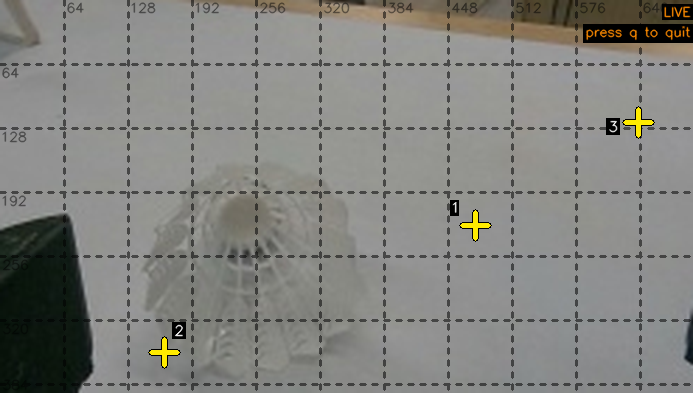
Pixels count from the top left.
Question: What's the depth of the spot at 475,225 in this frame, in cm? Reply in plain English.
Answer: The estimated depth of the spot at 475,225 from the camera is 24 centimeters.

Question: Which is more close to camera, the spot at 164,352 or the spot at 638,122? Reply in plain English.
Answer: Of the spot at 638,122 and the spot at 164,352, the one nearer the lens is the spot at 164,352.

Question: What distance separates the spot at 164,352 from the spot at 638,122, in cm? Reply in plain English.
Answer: distance from the spot at 164,352 to the spot at 638,122 is roughly 25 centimeters

